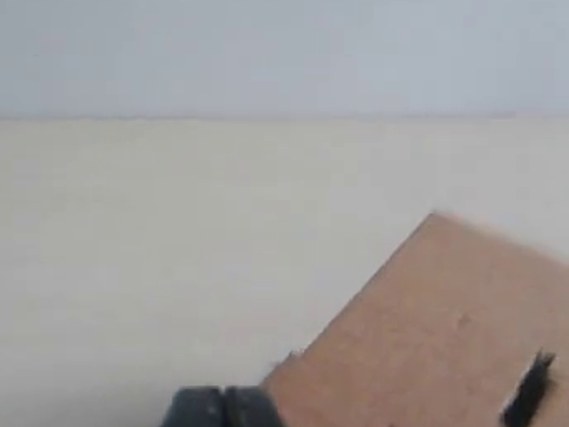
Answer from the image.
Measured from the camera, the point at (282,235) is 21.3 inches away.
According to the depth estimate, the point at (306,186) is 23.8 inches from the camera.
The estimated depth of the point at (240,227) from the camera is 21.4 inches.
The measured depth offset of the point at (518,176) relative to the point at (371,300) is 14.2 inches.
